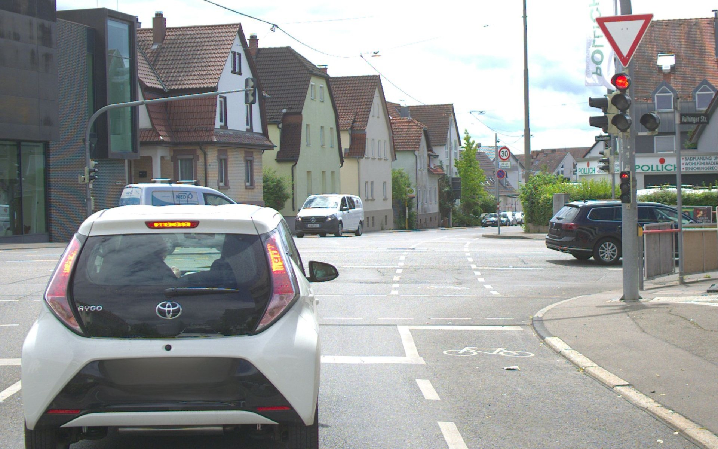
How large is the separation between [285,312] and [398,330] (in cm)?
823

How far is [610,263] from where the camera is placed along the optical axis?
30.1 meters

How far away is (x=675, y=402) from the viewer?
9782mm

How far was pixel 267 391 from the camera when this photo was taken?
21.9 feet

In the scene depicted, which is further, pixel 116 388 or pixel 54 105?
pixel 54 105

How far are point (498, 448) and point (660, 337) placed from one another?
598 cm

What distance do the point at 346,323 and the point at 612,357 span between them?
454 cm

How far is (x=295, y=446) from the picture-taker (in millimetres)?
6937

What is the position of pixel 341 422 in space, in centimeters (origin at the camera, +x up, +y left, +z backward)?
(-139, 10, -889)

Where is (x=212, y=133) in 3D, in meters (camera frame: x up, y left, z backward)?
(4.29, 7.17, -63.69)

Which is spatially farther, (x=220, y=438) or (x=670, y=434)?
(x=670, y=434)

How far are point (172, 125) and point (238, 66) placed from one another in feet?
17.1

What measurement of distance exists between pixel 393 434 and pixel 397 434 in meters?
0.05

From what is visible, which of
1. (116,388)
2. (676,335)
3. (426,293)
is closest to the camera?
(116,388)

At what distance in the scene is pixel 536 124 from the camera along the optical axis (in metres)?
59.5

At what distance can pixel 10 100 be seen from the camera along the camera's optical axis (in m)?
45.3

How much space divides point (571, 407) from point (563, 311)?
769 cm

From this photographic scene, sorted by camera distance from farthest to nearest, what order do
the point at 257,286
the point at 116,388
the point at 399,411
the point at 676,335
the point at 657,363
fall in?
the point at 676,335 > the point at 657,363 > the point at 399,411 > the point at 257,286 > the point at 116,388

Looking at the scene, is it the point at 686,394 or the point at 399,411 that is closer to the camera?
the point at 399,411

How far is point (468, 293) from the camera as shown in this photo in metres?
21.0

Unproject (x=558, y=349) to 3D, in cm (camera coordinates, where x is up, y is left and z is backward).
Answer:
(-133, -210, -1329)

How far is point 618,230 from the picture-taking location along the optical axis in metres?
29.4

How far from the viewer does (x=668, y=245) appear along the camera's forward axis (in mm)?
21801
